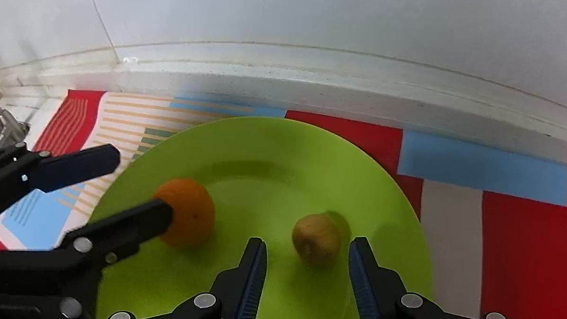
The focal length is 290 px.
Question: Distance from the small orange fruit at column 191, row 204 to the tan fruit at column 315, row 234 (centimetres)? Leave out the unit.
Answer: 6.8

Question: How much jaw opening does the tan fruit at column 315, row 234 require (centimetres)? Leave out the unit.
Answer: 2.5

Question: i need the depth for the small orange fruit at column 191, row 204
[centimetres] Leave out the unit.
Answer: 14.9

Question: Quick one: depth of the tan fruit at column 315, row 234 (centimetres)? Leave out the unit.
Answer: 14.4

